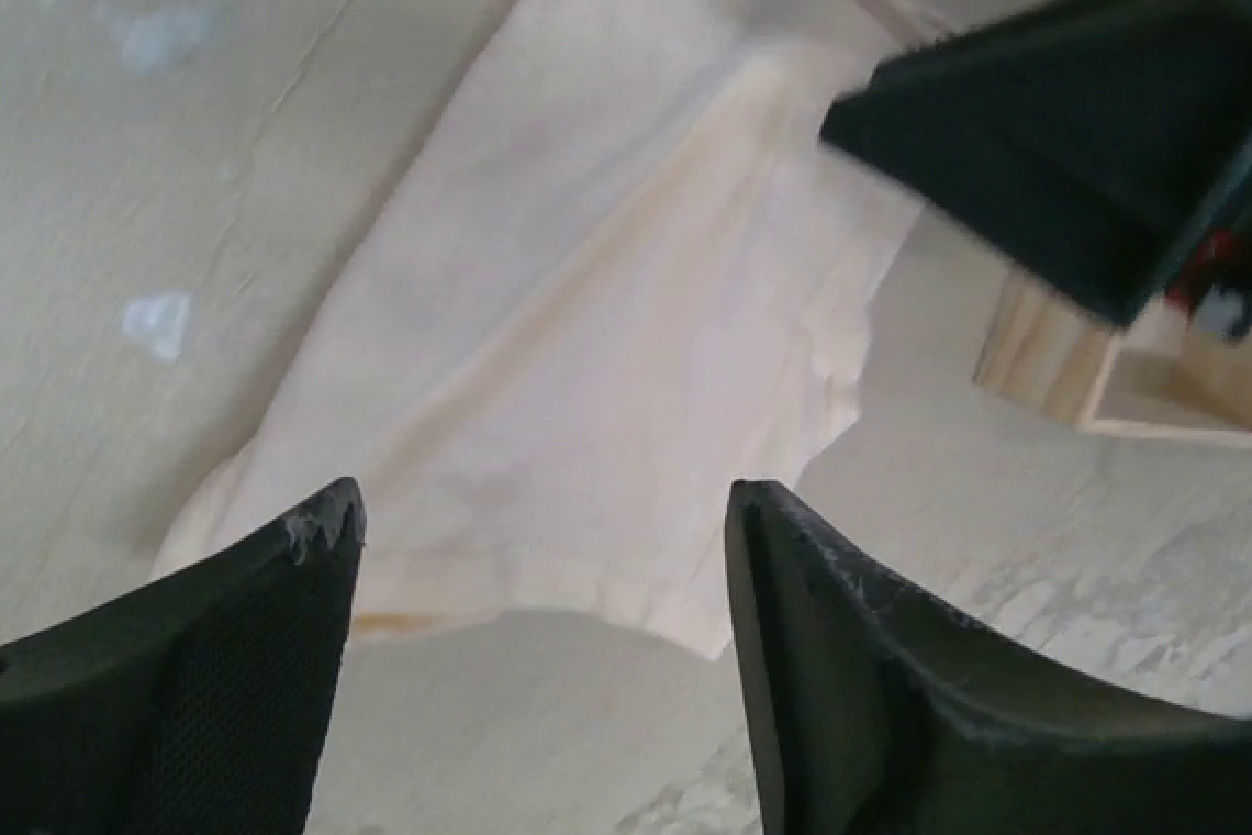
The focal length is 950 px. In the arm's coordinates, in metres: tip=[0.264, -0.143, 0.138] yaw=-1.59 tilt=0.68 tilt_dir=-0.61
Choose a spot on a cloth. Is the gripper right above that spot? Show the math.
Cloth: pixel (583, 354)
Where the gripper would land: (387, 312)
Error right in the image ≈ 0.058 m
Error up in the image ≈ -0.019 m
Image right, in the arm's axes = (cos(yaw), sin(yaw)) = (cos(-1.59), sin(-1.59)) = (-0.019, -1.000)
Image up, in the arm's axes = (-sin(yaw), cos(yaw)) = (1.000, -0.019)
Move = error right × image right + error up × image up = 0.058 × (-0.019, -1.000) + (-0.019) × (1.000, -0.019) = (-0.020, -0.058) m
Goal = tip + move = (0.264, -0.143) + (-0.020, -0.058) = (0.244, -0.201) m
Distance to move = √((-0.020)² + (-0.058)²) = 0.061 m
Lined up (within 0.02 m)? 0.061 ≥ 0.02, so no
